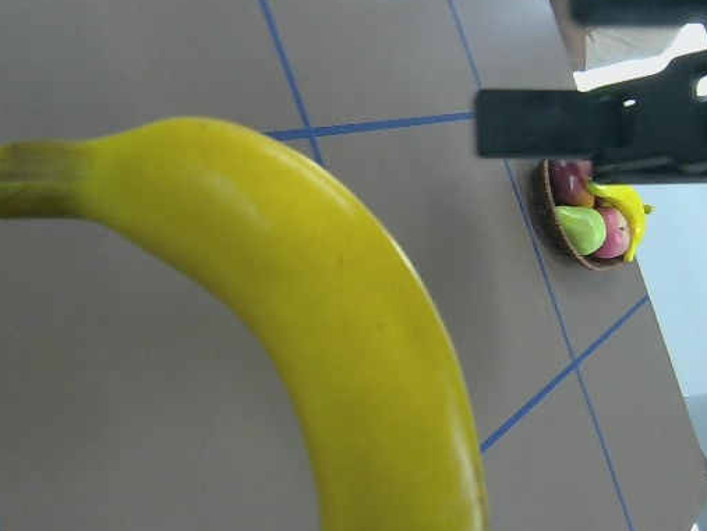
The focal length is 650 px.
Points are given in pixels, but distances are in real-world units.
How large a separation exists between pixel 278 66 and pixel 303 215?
558 mm

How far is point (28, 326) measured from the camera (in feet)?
1.391

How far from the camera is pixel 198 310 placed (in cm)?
52.0

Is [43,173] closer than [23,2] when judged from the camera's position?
Yes

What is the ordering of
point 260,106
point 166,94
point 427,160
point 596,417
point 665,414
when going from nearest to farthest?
1. point 166,94
2. point 260,106
3. point 427,160
4. point 596,417
5. point 665,414

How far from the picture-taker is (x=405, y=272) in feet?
0.432

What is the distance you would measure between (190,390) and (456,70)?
62.1 centimetres

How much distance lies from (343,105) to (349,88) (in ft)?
0.085

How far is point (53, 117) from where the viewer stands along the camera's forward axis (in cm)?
46.9

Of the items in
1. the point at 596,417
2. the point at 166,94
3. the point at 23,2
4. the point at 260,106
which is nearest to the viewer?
the point at 23,2

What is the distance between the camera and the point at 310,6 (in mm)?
711

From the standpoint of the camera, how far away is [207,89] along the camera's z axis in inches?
22.71

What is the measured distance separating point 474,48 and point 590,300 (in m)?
0.441

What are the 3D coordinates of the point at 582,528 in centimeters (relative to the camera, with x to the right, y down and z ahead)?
(31.0, 35.8, 87.3)

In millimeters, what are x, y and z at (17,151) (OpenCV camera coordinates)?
(-74, -25, 142)

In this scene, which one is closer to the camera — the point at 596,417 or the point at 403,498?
the point at 403,498

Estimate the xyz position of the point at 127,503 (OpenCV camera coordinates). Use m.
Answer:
(-0.155, 0.164, 0.443)

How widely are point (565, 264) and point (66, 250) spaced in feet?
2.562

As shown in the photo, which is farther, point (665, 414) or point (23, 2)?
point (665, 414)

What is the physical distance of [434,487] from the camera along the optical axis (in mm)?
119

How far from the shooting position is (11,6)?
46.5cm

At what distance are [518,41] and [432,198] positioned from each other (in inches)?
17.53

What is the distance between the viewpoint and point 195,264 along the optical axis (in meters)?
0.135
